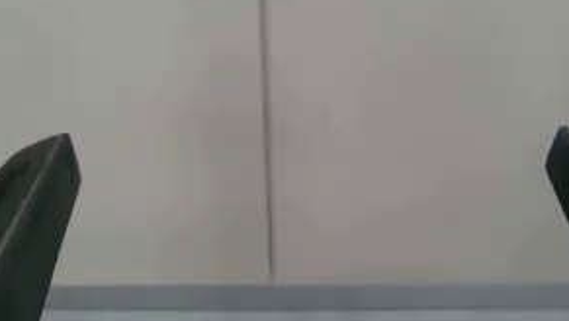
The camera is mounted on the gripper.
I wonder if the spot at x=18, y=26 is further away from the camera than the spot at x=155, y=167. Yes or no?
No
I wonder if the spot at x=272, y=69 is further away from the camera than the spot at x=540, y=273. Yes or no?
No
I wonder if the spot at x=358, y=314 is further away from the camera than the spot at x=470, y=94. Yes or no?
Yes
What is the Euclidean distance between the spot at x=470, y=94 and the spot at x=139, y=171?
35.5 cm
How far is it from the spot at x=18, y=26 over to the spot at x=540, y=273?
65.5 cm
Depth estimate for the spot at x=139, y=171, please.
69.3 cm
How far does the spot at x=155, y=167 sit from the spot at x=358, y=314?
38.2 cm
